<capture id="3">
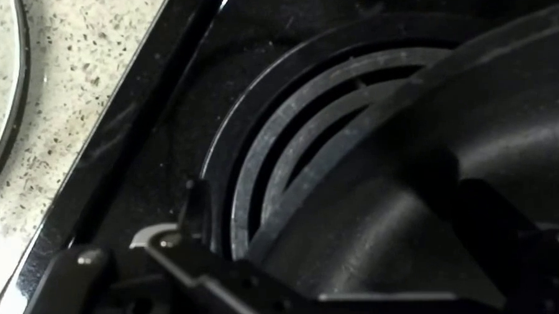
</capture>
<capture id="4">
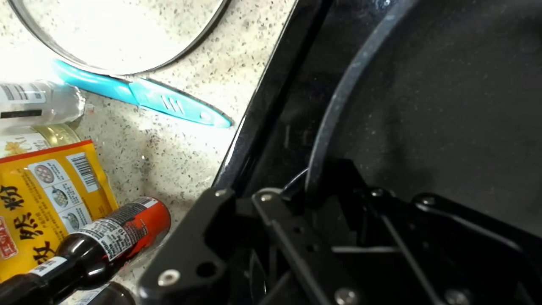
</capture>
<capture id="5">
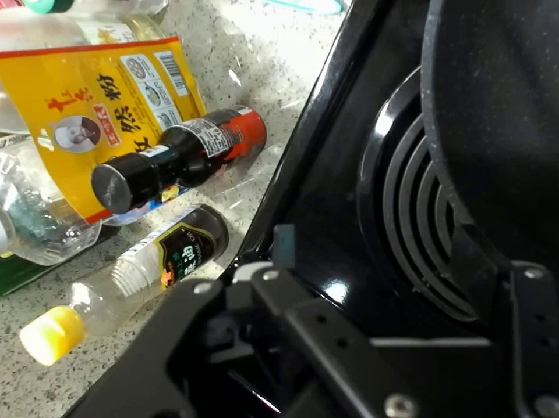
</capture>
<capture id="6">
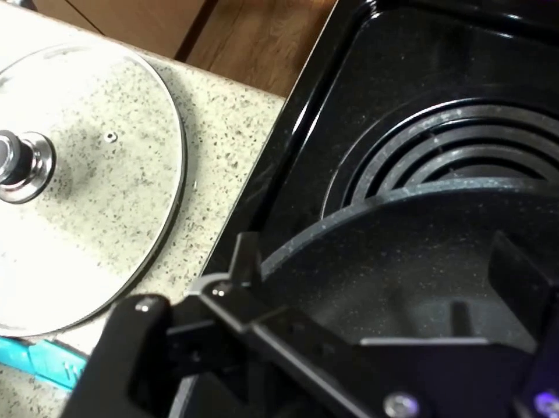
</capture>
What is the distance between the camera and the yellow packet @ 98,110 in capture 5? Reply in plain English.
Looking through the camera, the yellow packet @ 98,110 in capture 5 is about 0.314 m away.
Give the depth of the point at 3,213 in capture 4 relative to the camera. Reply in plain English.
The range from the camera to the point at 3,213 in capture 4 is 0.234 m.
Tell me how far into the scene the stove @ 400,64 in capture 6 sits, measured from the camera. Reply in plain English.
The depth of the stove @ 400,64 in capture 6 is 0.271 m.
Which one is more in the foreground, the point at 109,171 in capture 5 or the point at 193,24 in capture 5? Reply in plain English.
In the depth comparison of the point at 109,171 in capture 5 and the point at 193,24 in capture 5, the closer one is the point at 109,171 in capture 5.
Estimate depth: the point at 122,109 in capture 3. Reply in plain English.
The point at 122,109 in capture 3 sits 0.196 m from the camera.
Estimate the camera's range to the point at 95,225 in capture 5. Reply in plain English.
The camera's distance to the point at 95,225 in capture 5 comes out to 0.311 m.
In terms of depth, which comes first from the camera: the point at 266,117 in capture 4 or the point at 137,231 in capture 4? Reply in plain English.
Comparing how far the point at 266,117 in capture 4 and the point at 137,231 in capture 4 are from the camera, the nearer is the point at 266,117 in capture 4.
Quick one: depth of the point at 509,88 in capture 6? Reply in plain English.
Along the camera's viewing axis, the point at 509,88 in capture 6 is 0.242 m out.
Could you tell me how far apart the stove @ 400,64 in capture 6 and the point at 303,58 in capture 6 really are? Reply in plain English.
From the stove @ 400,64 in capture 6 to the point at 303,58 in capture 6 it is 1.115 m.
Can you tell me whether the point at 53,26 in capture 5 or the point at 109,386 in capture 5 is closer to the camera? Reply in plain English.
Comparing the point at 53,26 in capture 5 with the point at 109,386 in capture 5, the nearer to the camera is the point at 109,386 in capture 5.
